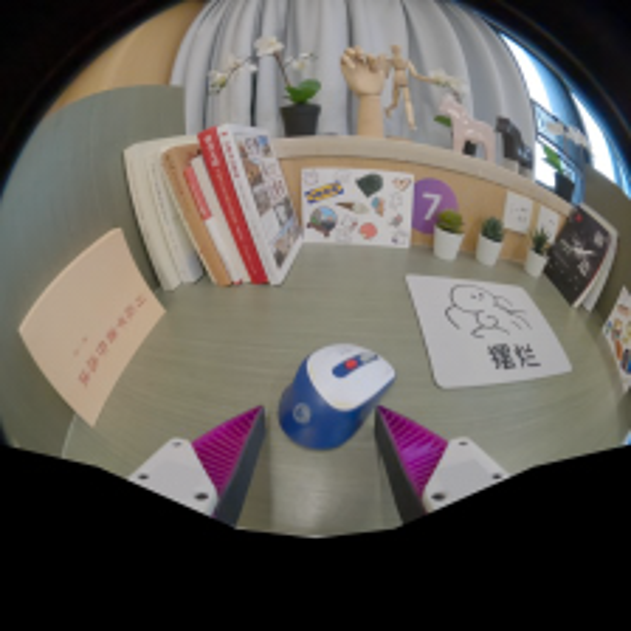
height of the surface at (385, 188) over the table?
Approx. 114 millimetres
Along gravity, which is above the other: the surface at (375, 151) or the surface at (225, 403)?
The surface at (375, 151)
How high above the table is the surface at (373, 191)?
Approx. 107 millimetres
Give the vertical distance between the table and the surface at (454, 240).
Approx. 45 millimetres
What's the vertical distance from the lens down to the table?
Approx. 196 millimetres
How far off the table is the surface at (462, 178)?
Approx. 158 millimetres
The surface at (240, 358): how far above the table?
Approx. 0 millimetres
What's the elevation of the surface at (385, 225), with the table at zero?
Approx. 43 millimetres
